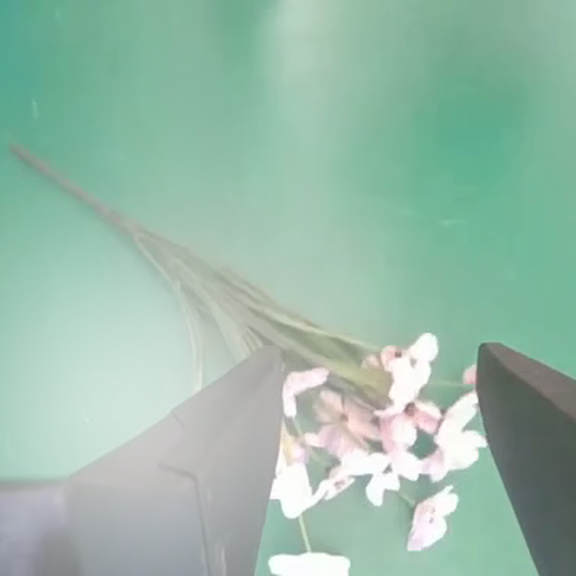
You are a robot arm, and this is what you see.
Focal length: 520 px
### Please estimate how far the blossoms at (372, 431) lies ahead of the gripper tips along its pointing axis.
Looks like 4.5 in.

